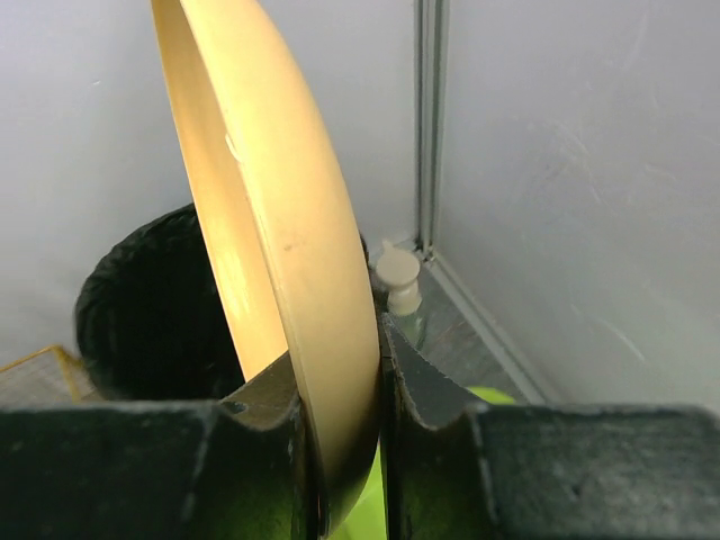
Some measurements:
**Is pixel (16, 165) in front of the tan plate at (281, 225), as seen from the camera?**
No

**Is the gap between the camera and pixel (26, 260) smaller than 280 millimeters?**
No

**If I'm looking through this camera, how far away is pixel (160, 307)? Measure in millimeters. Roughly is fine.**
472 millimeters

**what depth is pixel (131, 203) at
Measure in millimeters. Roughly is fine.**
511 millimeters

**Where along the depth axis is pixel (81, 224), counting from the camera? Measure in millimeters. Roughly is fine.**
504 millimeters

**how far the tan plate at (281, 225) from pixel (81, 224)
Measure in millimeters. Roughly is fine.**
528 millimeters

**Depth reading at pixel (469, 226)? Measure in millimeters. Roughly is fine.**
630 millimeters

